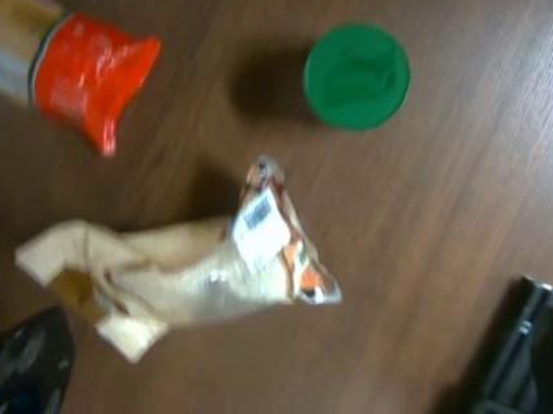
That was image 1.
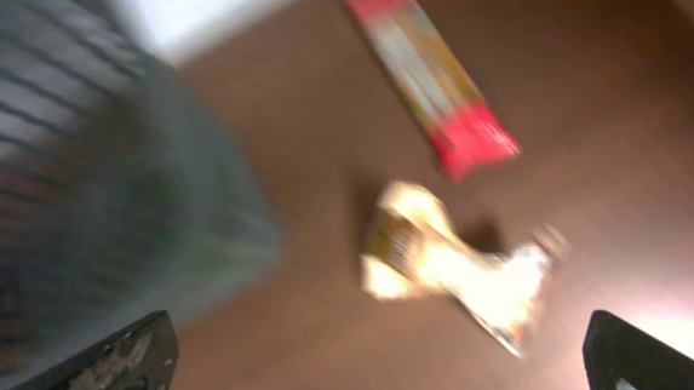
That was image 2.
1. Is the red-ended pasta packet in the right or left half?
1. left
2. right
2
